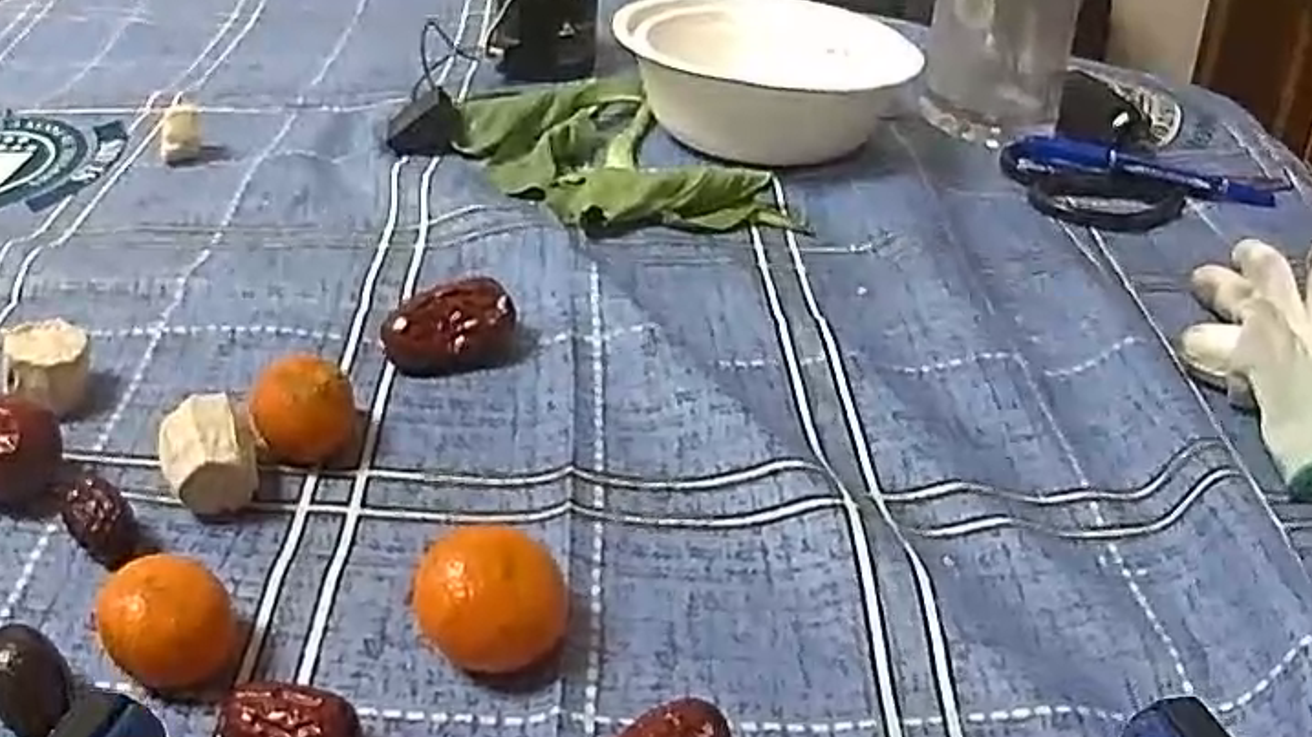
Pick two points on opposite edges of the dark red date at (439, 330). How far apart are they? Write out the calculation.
Actual span ≈ 4.3 cm
Endpoints: (385, 349), (514, 306)
Span in the image = √((514 - 385)² + (349 - 306)²) = 136 px
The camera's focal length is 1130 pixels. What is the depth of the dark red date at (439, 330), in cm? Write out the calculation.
Distance from the camera = focal length · actual span / span in the image = 1130 · 4.3 / 136 = 35.7 cm
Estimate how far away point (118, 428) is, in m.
0.321
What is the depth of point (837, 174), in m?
0.495
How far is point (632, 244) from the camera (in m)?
0.438
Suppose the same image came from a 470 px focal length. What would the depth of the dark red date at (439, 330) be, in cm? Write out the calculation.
Distance from the camera = focal length · actual span / span in the image = 470 · 4.3 / 136 = 14.9 cm
